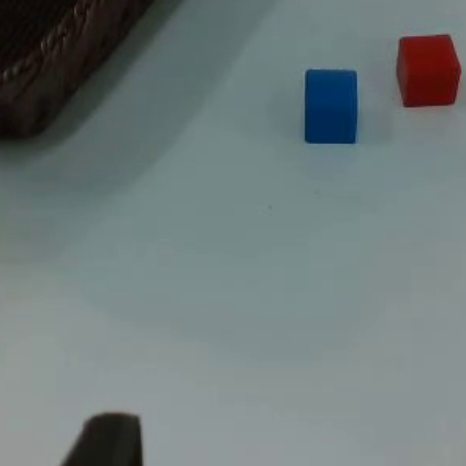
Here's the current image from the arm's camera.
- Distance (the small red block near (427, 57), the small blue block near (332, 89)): 6 centimetres
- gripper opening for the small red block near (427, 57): 3 centimetres
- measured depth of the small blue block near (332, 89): 52 centimetres
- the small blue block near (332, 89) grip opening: 3 centimetres
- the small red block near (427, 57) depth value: 54 centimetres
